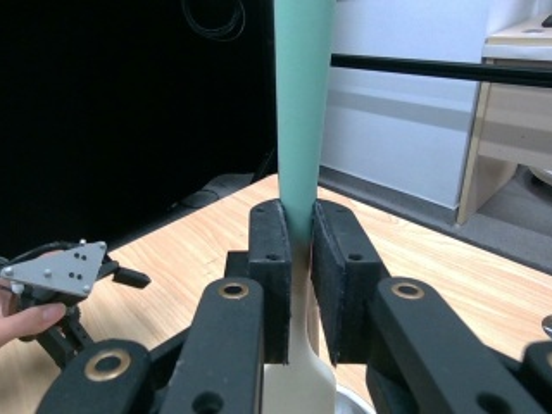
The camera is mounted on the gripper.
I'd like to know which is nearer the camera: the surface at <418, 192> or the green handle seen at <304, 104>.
That would be the green handle seen at <304, 104>.
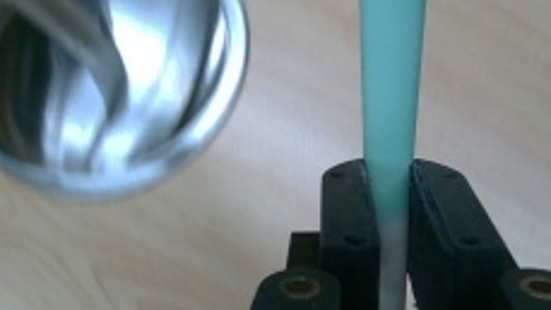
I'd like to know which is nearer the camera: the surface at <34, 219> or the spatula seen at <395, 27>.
That would be the spatula seen at <395, 27>.
